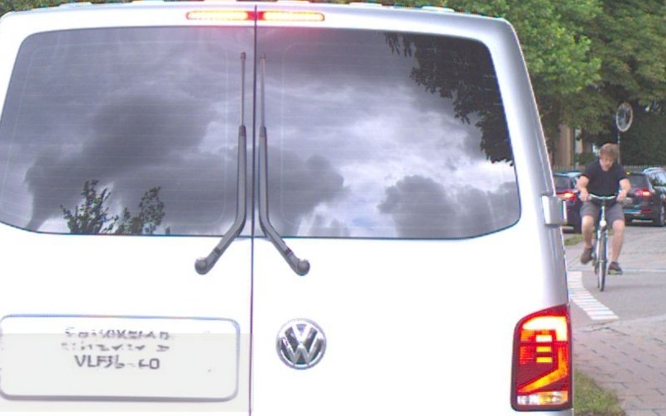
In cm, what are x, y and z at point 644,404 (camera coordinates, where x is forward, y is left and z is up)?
(1728, -189, -119)

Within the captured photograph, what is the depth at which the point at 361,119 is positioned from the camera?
755 centimetres

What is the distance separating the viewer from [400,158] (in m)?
7.58

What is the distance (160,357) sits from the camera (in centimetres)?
768

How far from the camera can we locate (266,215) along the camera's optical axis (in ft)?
25.0

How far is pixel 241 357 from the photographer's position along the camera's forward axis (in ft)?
24.9

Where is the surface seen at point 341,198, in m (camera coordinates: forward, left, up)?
(7.57, -0.02, 0.02)

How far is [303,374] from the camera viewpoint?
753 centimetres

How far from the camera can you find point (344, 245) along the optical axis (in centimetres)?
762

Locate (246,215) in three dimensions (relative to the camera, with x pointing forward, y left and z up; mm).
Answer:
(7618, 232, -20)

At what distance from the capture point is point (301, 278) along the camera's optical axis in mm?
7598

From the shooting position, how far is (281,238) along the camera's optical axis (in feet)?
24.8
